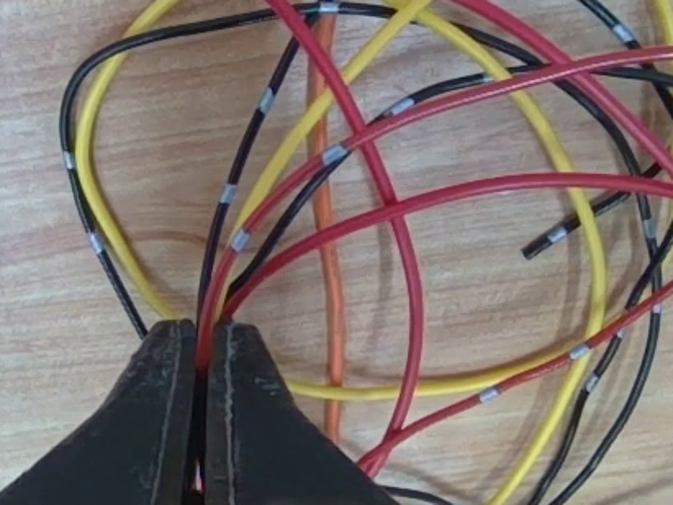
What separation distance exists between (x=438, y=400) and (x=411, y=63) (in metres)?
0.058

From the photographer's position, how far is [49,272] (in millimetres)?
153

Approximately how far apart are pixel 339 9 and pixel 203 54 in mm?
19

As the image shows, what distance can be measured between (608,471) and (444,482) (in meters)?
0.028

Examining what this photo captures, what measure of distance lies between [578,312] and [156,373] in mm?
76

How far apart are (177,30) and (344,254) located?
1.67 inches

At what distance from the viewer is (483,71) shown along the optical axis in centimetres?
14.8

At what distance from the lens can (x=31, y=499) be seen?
0.274 feet

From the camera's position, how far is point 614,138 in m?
0.155

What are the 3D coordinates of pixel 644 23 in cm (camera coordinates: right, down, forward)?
(4.1, -3.1, 14.8)

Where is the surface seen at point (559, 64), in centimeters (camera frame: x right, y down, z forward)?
(2.8, -2.4, 14.1)

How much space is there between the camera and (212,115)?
5.69 inches

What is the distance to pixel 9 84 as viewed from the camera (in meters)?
0.138

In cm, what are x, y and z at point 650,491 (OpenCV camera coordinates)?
(5.3, 4.1, 19.0)

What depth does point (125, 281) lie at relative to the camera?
155 millimetres

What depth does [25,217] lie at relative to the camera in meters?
0.148

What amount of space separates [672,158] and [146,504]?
97 millimetres

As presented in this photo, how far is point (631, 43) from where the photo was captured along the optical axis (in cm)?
14.7
